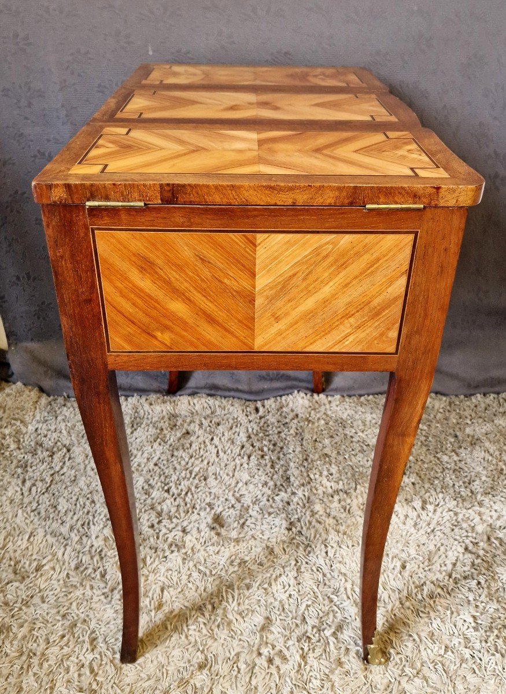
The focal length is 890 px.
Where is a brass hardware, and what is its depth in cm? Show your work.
Location: (113, 204)
Endpoints: (85, 203), (144, 205)
Apparent size = √((144 - 85)² + (205 - 203)²) = 59 px
Physical size ≈ 6.9 cm
Depth = focal length × physical size / apparent size = 890 × 6.9 / 59 = 104.1 cm
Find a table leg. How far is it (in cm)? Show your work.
Location: (94, 392)
Endpoints: (63, 205), (132, 659)
Apparent size = √((132 - 63)² + (659 - 205)²) = 459 px
Physical size ≈ 59.9 cm
Depth = focal length × physical size / apparent size = 890 × 59.9 / 459 = 116.1 cm
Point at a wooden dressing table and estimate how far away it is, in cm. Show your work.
Location: (254, 256)
Endpoints: (133, 660), (287, 69)
Apparent size = √((287 - 133)² + (660 - 69)²) = 611 px
Physical size ≈ 76.9 cm
Depth = focal length × physical size / apparent size = 890 × 76.9 / 611 = 112.0 cm
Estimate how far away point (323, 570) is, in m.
1.526
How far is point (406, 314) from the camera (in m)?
1.119
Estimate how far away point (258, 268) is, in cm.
109.4
